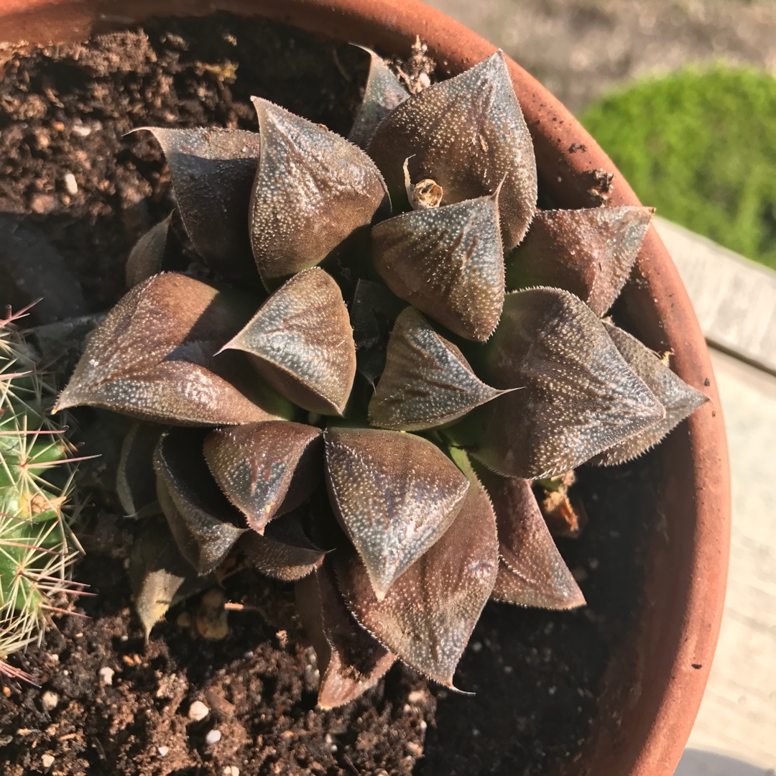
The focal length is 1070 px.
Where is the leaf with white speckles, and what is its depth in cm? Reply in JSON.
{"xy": [433, 590], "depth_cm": 15.8}
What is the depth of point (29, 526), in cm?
17.5
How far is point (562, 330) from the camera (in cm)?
15.4
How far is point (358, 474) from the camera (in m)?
0.148
